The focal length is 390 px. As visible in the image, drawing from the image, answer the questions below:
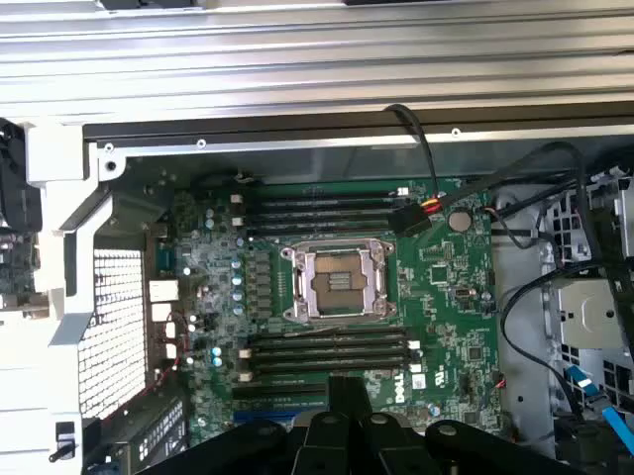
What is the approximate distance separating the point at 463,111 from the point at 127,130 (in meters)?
0.182

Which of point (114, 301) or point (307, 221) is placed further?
point (307, 221)

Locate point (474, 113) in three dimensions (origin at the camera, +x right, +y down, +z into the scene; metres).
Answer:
(0.086, -0.070, 0.211)

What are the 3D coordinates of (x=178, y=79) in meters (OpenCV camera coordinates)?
(-0.136, -0.161, 0.383)

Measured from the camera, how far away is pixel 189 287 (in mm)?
356

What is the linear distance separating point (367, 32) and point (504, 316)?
296 mm

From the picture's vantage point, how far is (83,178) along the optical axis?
0.209 meters

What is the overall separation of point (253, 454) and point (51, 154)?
0.199 m

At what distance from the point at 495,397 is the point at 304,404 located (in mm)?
175

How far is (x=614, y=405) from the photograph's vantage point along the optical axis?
0.963ft

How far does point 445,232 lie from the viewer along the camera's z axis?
0.360 m

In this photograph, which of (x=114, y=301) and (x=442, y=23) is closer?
(x=114, y=301)

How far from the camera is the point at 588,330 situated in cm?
27.7

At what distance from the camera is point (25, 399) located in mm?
369

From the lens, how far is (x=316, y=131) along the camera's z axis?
0.688 ft

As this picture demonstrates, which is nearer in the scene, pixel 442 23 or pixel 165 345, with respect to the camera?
pixel 165 345

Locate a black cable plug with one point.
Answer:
(421, 212)

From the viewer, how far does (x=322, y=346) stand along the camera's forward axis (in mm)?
353
